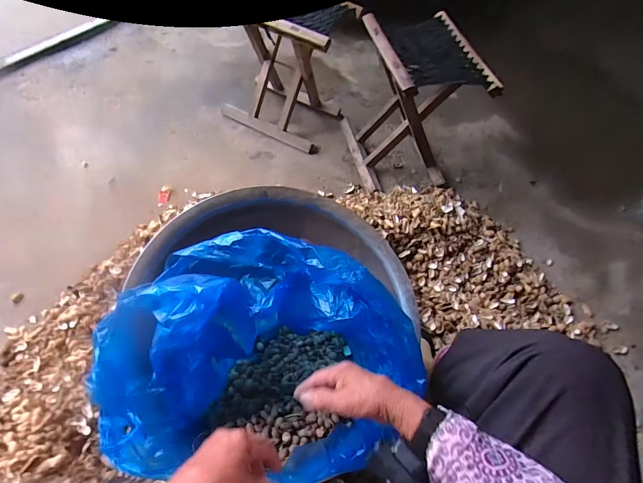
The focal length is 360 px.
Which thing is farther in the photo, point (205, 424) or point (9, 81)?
point (9, 81)

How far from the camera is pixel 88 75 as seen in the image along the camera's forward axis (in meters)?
1.101

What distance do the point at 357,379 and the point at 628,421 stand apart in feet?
0.845

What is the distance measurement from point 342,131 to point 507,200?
20.44 inches

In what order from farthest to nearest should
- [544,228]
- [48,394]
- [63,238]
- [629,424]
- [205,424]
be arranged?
[544,228], [63,238], [48,394], [205,424], [629,424]

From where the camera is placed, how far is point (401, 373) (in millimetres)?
464

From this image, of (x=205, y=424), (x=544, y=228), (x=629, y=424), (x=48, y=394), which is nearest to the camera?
(x=629, y=424)

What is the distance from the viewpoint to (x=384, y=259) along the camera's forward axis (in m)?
0.621

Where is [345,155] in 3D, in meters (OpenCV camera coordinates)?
(0.068, -0.253, 1.078)

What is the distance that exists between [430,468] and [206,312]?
288 millimetres

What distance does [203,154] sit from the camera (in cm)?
101.2

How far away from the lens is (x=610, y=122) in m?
1.155

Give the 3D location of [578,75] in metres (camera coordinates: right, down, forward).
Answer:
(0.946, -0.609, 1.405)

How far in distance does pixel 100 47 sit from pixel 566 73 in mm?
1678

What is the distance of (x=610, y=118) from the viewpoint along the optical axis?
114.6 centimetres

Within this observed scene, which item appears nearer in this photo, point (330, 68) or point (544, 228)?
point (544, 228)

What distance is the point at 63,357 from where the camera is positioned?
0.666 metres

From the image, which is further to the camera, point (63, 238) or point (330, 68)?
point (330, 68)

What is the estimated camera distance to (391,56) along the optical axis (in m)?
0.818

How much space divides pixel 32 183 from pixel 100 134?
0.727ft

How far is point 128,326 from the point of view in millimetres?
440

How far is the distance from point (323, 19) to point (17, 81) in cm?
91.4

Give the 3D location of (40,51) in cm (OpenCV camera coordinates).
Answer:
(-88.5, -59.8, 111.5)
